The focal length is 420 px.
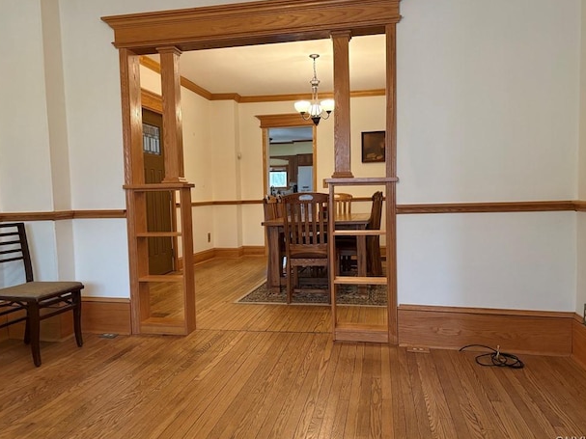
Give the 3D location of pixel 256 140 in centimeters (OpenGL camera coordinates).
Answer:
(-59, 127, -680)

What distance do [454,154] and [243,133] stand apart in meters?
4.76

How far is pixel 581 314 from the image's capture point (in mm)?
2332

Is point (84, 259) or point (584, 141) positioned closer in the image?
point (584, 141)

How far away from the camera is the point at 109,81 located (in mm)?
2913

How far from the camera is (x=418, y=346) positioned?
259 cm

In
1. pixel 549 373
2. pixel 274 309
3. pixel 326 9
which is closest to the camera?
pixel 549 373

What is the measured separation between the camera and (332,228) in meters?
2.69

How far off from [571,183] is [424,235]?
843 millimetres

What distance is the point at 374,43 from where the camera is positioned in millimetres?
4376

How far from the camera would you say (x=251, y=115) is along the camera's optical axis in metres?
6.80

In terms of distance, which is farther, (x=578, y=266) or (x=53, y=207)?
(x=53, y=207)

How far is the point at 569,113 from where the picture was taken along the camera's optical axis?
93.9 inches

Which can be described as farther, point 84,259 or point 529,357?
point 84,259

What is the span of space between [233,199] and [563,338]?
503 centimetres

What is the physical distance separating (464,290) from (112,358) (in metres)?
2.17

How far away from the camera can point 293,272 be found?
4007 mm

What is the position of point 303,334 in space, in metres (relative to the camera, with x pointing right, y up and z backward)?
(0.07, -0.79, -2.91)

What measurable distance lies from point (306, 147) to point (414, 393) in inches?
369

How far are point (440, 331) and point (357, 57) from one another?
3.37 meters

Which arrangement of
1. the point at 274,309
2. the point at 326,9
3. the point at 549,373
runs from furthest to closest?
the point at 274,309, the point at 326,9, the point at 549,373

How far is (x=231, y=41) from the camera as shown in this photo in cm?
280

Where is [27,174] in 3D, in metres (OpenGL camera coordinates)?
(-1.81, 0.31, -2.86)
